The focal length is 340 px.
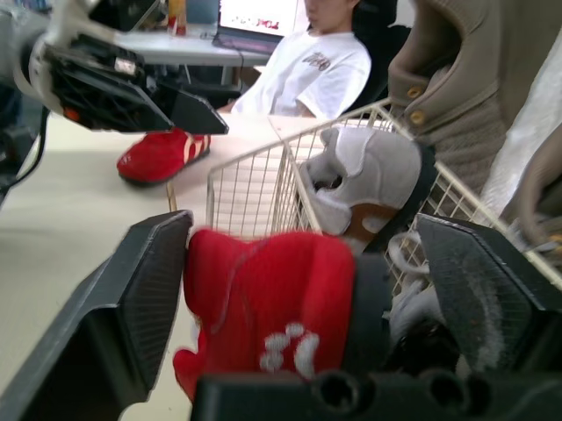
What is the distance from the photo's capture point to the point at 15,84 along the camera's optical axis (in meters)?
0.232

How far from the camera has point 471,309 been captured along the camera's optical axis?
0.242 feet

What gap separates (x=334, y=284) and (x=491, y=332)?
1.31 inches

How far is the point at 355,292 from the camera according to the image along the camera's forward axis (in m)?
0.083

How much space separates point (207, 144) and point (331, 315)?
485mm

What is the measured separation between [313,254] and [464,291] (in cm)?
3.6

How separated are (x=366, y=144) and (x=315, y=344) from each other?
145 millimetres

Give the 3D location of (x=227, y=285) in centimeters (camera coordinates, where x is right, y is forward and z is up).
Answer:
(-1.4, 8.8, -1.9)

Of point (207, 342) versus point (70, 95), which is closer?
point (207, 342)

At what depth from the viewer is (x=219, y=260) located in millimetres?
92

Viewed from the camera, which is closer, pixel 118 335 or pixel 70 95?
pixel 118 335

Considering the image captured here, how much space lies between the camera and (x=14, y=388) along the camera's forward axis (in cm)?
5.2

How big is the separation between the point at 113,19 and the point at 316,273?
241 millimetres

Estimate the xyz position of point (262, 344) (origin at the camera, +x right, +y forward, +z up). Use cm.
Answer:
(-0.4, 8.3, -3.2)

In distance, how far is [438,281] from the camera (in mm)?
89

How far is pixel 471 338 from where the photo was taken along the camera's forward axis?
74 mm

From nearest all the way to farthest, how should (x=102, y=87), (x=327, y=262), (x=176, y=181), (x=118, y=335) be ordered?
(x=118, y=335) < (x=327, y=262) < (x=102, y=87) < (x=176, y=181)

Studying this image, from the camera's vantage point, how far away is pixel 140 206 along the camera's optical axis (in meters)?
0.398

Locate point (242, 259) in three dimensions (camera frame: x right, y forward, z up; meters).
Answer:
(-0.010, 0.089, -0.012)

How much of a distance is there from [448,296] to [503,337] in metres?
0.019

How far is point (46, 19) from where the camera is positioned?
0.754 ft

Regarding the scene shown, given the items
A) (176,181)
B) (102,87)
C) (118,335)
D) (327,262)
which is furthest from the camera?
(176,181)

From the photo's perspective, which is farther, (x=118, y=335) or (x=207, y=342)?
(x=207, y=342)
